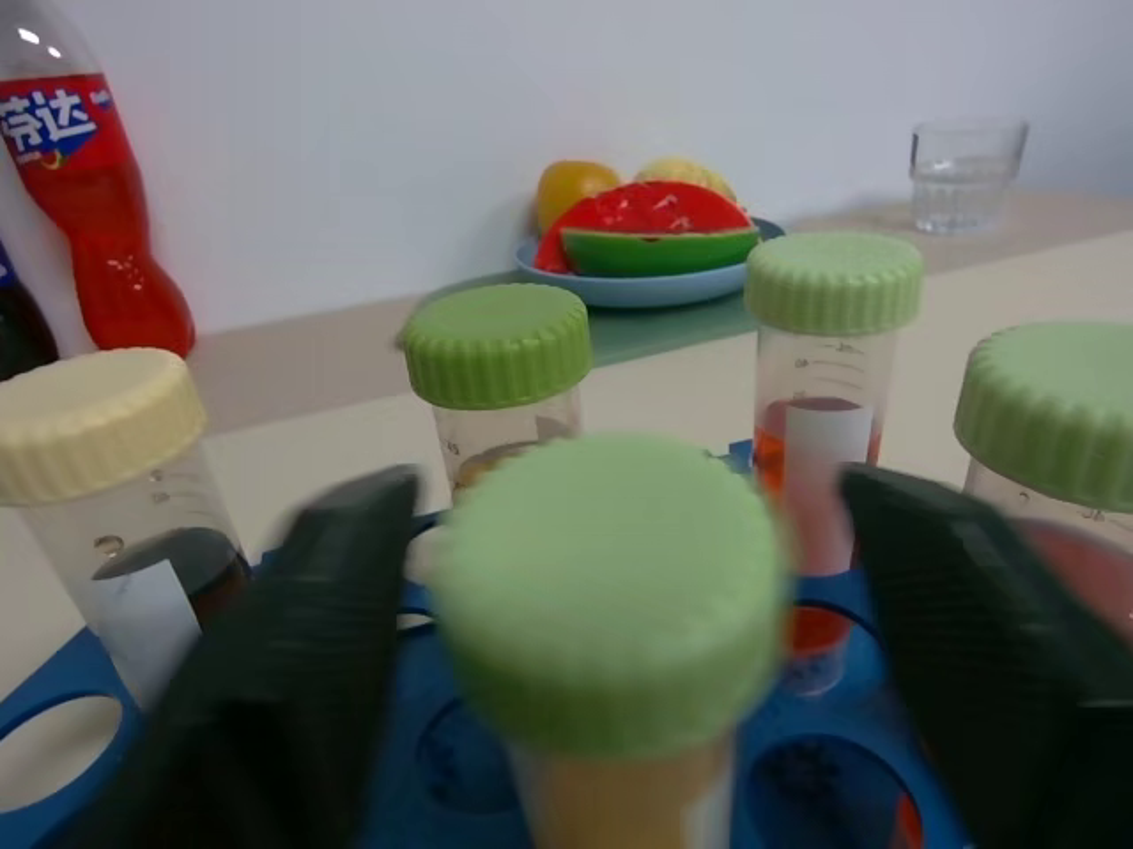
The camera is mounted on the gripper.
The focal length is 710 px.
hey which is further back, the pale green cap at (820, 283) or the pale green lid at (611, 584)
The pale green cap is the more distant one.
